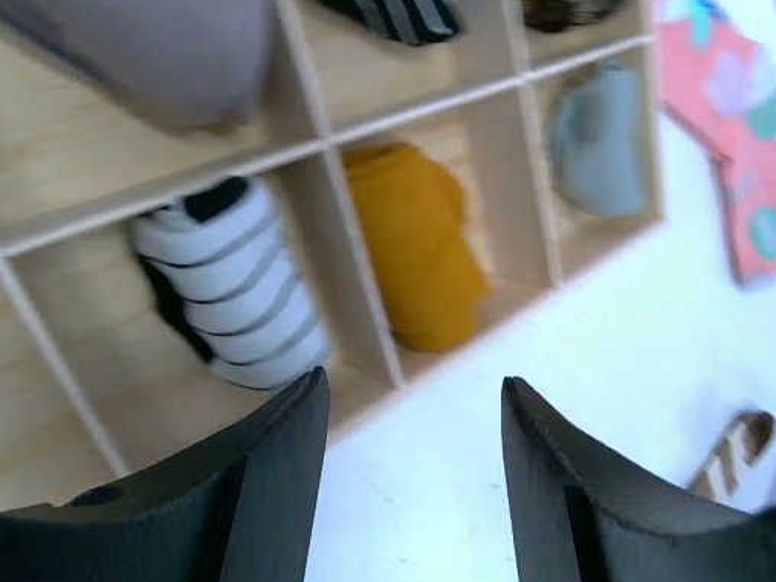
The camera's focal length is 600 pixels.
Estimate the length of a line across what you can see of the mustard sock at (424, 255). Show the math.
Real size ≈ 9.7 cm
Opposite edges: (393, 144), (451, 348)
Size in the image = √((451 − 393)² + (348 − 144)²) = 212 px
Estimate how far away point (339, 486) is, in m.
0.313
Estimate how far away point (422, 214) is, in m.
0.252
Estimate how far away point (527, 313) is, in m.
0.308
